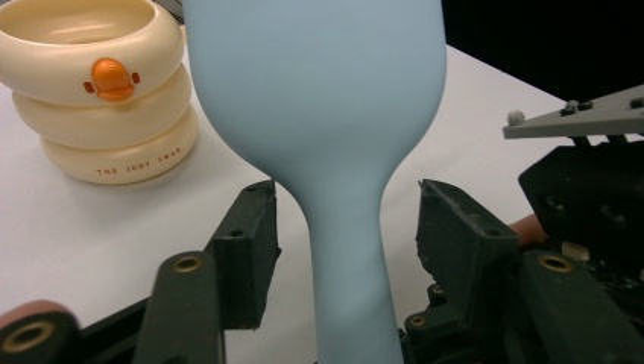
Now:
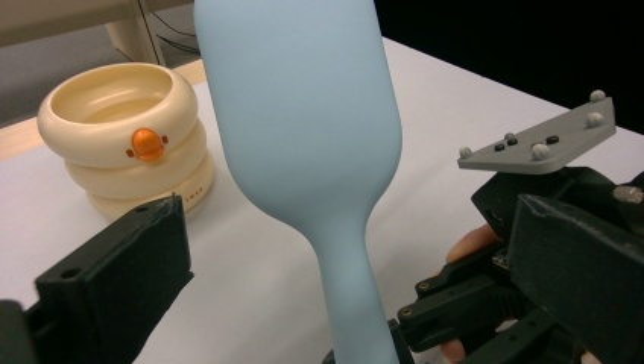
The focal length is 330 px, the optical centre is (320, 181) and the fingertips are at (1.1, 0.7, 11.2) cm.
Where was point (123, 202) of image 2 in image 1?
[84, 153]
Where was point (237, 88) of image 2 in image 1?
out of view
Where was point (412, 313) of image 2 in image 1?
[425, 323]
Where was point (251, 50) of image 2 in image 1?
out of view
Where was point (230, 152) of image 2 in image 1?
[201, 71]
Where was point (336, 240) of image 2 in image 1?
[339, 207]
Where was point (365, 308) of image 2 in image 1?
[369, 308]
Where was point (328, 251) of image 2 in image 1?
[327, 221]
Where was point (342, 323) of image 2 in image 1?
[334, 332]
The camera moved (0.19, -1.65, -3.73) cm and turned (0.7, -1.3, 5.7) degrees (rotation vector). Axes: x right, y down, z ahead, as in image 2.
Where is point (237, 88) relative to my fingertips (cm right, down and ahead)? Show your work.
In image 1: out of view, so can't triangulate
Depth by eye ≈ 11.9 cm
Right of the camera = (x - centre x) · depth / focal length = (237 - 320) · 11.9 / 330 = -3.0 cm
Down from the camera = (y - centre y) · depth / focal length = (88 - 181) · 11.9 / 330 = -3.4 cm
Offset = (right, down, depth) - fingertips = (-3.0, -3.4, 11.9) - (1.1, 0.7, 11.2) = (-4.1, -4.1, 0.7) cm
Is that point where the fingertips would close? no
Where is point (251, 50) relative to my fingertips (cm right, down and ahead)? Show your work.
In image 1: out of view, so can't triangulate
Depth by eye ≈ 11.7 cm
Right of the camera = (x - centre x) · depth / focal length = (251 - 320) · 11.7 / 330 = -2.4 cm
Down from the camera = (y - centre y) · depth / focal length = (50 - 181) · 11.7 / 330 = -4.6 cm
Offset = (right, down, depth) - fingertips = (-2.4, -4.6, 11.7) - (1.1, 0.7, 11.2) = (-3.5, -5.3, 0.5) cm
Is that point where the fingertips would close? no
